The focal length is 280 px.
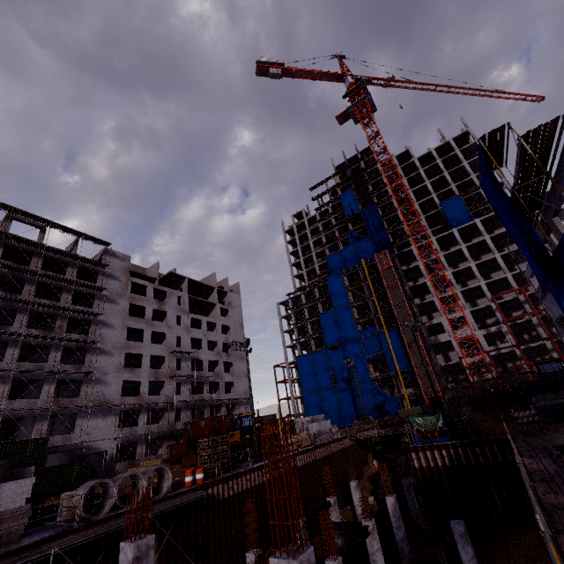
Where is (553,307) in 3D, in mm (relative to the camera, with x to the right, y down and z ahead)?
(21947, 2099, 22766)

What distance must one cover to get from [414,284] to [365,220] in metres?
21.4

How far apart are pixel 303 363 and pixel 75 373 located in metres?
43.2

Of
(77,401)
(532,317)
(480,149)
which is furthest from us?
(532,317)

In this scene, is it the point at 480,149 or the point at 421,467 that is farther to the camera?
the point at 421,467

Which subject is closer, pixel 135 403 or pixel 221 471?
pixel 221 471

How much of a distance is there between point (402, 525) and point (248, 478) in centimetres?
1175

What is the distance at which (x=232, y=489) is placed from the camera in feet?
68.8

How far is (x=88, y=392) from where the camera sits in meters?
36.3

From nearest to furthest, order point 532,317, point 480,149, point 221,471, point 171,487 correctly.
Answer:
1. point 480,149
2. point 171,487
3. point 221,471
4. point 532,317

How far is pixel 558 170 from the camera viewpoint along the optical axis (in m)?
13.6

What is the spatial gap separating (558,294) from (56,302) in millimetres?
49643

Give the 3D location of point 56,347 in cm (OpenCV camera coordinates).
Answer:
(-2824, 824, 3538)

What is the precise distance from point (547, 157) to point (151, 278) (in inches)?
2285

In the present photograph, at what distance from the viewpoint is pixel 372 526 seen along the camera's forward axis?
17.0 meters

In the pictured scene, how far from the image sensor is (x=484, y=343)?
4816 cm

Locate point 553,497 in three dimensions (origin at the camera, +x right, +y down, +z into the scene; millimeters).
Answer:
(7520, 5960, 7801)

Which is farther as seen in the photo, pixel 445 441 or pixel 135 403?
pixel 135 403

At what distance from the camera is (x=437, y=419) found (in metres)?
20.3

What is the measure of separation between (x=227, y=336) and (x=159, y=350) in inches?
662

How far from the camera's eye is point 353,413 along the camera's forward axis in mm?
55312

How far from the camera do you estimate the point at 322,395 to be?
59.9 metres

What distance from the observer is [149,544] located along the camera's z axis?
748 centimetres
